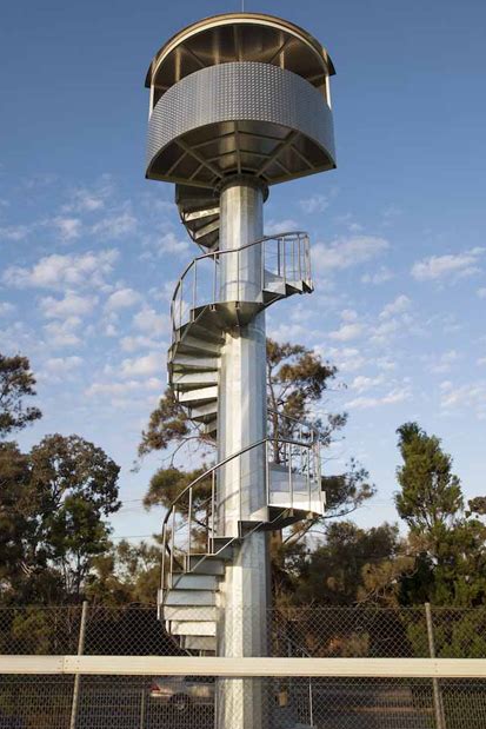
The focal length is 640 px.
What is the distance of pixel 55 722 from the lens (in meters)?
8.07

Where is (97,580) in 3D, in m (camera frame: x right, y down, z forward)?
(-5.03, 7.42, 21.74)

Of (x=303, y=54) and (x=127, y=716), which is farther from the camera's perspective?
(x=303, y=54)

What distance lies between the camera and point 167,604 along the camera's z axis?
8.61 m

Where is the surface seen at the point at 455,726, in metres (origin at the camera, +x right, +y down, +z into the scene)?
(2.73, 4.63, 8.06)

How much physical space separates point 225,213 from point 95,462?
59.8 feet

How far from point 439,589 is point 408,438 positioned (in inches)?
189

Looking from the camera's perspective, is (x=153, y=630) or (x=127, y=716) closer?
(x=127, y=716)

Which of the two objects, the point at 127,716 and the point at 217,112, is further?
the point at 217,112

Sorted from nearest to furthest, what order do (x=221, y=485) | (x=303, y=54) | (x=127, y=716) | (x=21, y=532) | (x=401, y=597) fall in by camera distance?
1. (x=127, y=716)
2. (x=221, y=485)
3. (x=303, y=54)
4. (x=401, y=597)
5. (x=21, y=532)

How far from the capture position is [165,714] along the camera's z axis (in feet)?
27.6

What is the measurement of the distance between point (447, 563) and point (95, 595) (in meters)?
10.9

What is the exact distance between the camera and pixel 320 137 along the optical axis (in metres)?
10.7

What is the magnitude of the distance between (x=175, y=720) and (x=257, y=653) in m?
1.58

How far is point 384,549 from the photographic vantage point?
676 inches

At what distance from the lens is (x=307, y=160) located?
36.4 ft

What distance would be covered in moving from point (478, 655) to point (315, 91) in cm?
981

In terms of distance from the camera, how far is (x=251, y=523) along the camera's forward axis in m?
8.80

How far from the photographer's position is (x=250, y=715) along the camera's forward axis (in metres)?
8.12

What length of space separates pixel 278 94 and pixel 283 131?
562mm

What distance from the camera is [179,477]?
18542 mm

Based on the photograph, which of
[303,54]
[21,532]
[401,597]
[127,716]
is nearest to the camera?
[127,716]

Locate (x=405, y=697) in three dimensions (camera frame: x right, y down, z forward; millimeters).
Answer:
(2346, 4813, 9100)
